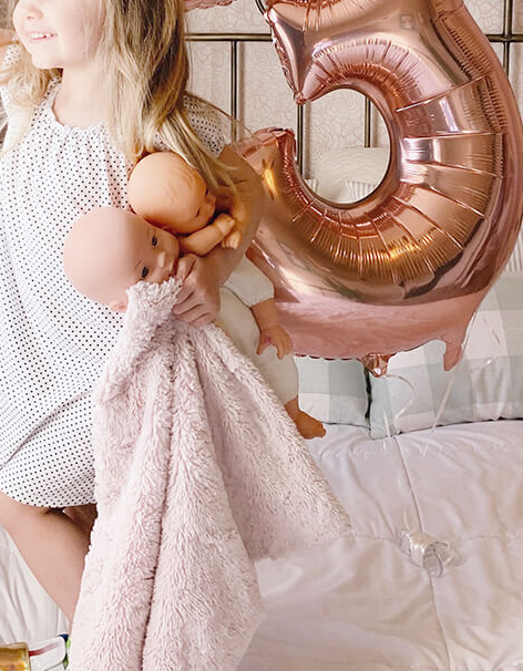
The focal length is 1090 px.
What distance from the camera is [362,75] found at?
4.10 feet

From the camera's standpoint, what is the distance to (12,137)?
117 centimetres

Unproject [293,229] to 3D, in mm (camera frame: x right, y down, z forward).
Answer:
(35, -118, 1216)

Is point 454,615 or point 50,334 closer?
point 50,334

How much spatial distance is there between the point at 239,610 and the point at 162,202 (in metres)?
0.43

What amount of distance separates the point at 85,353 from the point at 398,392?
88cm

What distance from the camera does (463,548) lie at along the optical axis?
159 centimetres

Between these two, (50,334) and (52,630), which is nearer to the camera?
(50,334)

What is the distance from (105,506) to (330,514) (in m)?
0.23

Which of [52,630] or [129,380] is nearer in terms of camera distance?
[129,380]

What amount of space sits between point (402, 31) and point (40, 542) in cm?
70

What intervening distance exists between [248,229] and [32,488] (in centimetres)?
37

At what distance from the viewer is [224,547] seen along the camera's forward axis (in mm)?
1114

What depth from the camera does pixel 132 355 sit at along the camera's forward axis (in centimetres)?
104

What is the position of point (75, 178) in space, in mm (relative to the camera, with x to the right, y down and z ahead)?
(-191, -161, 1112)

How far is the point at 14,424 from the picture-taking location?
3.93 ft

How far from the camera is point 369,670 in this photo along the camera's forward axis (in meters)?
1.31

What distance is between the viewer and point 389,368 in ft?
6.40

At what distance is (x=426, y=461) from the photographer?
1.83 meters

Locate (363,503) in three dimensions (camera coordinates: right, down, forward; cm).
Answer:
(15, 25, 169)

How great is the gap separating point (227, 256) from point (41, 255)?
20cm
